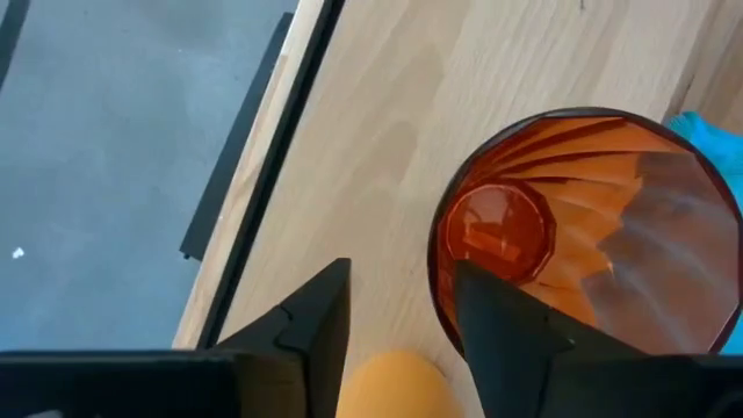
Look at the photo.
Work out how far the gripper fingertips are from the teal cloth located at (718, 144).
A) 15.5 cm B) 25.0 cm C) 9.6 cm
B) 25.0 cm

